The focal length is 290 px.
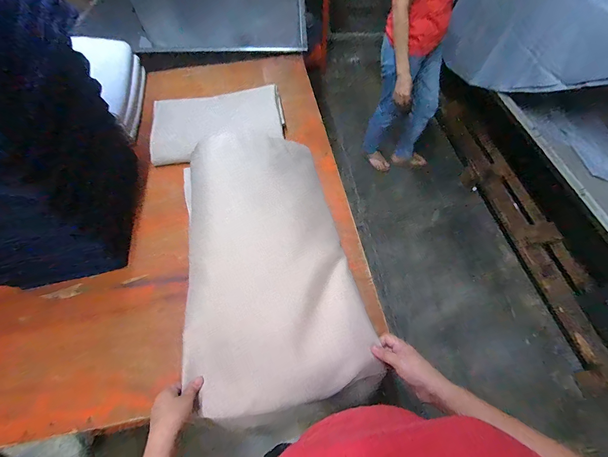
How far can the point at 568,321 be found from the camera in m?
1.336

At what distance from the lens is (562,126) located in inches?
51.89

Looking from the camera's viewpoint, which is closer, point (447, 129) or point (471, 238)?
point (471, 238)

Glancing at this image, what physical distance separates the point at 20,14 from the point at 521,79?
1.702 meters

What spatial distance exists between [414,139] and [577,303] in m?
1.148

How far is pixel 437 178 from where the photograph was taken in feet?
5.971

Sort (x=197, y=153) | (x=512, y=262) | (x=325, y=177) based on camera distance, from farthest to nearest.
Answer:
1. (x=512, y=262)
2. (x=325, y=177)
3. (x=197, y=153)

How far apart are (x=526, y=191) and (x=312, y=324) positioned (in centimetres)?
178.8

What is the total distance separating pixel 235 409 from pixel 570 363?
155.8 cm

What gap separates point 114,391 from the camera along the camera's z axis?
543mm

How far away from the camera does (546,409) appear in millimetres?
1233

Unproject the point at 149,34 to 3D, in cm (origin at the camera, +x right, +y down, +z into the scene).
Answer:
(-94.9, -119.2, 175.9)

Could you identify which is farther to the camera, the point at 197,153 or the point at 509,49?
the point at 509,49

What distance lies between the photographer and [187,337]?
0.566m

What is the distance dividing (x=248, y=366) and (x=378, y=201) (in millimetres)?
1512

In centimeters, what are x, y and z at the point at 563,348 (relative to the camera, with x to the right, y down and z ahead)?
(119.7, 55.5, 131.8)

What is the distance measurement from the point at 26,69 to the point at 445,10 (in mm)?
1456

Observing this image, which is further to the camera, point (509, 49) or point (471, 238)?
point (471, 238)

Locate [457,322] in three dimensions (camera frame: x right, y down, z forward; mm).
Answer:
(788, 486, 1470)

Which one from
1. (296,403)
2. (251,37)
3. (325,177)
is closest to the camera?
(296,403)

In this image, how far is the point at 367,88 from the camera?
2591 mm

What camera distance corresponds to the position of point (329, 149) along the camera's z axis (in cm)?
86.0

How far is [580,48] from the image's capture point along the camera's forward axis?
1.016m
